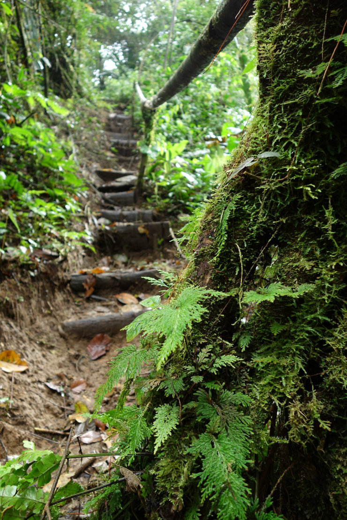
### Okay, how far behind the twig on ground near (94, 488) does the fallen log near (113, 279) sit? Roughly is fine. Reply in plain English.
The depth of the fallen log near (113, 279) exceeds that of the twig on ground near (94, 488) by 1477 mm.

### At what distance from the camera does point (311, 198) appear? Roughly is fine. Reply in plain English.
Point (311, 198) appears at a camera distance of 645 mm.

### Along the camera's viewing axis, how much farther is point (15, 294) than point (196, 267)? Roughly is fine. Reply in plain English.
The range offset of point (15, 294) beyond point (196, 267) is 827 mm.

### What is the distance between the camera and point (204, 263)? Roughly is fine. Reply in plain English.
The z-distance from the camera to point (204, 263) is 737 mm.

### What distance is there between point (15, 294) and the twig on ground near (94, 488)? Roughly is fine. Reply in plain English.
The 3D distance between point (15, 294) and the twig on ground near (94, 488) comes to 1137 mm.

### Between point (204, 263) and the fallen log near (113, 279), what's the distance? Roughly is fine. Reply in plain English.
The estimated distance from the fallen log near (113, 279) to point (204, 263) is 1445 mm.

